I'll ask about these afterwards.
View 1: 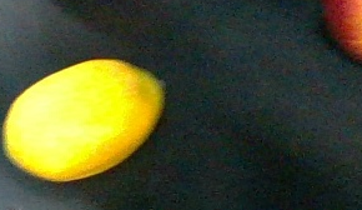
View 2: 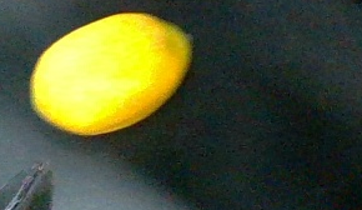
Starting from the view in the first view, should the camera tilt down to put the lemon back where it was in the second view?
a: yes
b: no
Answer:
a
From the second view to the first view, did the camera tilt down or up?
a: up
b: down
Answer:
a
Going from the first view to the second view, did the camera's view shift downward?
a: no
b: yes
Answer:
b
